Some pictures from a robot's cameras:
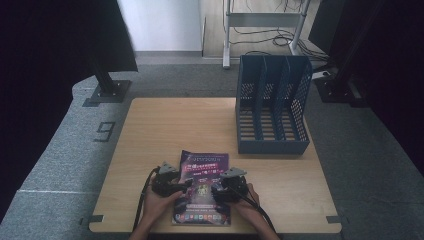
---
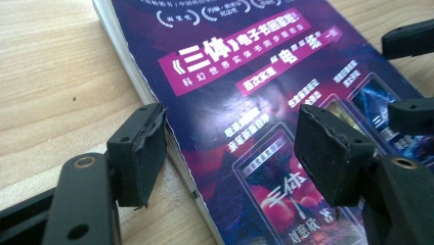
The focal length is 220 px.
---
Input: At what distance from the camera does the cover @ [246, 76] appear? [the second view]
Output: 13 centimeters.
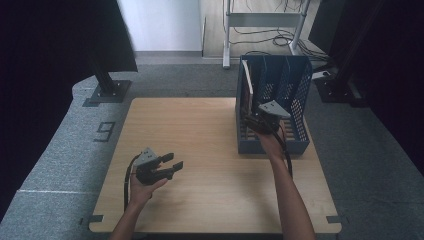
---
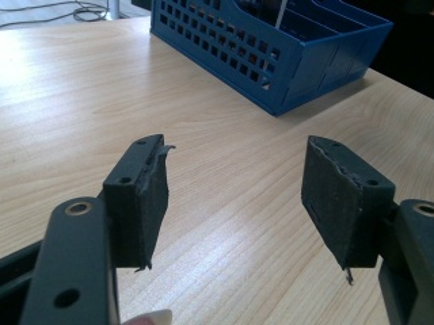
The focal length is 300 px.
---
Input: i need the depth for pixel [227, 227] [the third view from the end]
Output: 9 centimeters.
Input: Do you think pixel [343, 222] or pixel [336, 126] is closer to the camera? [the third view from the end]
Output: Pixel [336, 126].
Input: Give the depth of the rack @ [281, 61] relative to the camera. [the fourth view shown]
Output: 31 centimeters.
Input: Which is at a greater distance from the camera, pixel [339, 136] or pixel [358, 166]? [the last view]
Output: Pixel [339, 136].
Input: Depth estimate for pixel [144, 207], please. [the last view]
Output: 8 centimeters.
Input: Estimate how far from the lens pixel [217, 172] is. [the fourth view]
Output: 26 centimeters.
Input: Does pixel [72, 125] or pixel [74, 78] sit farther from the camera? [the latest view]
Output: Pixel [74, 78].
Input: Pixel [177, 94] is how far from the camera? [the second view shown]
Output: 12 centimeters.
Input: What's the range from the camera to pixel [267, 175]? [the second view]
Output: 11 centimeters.
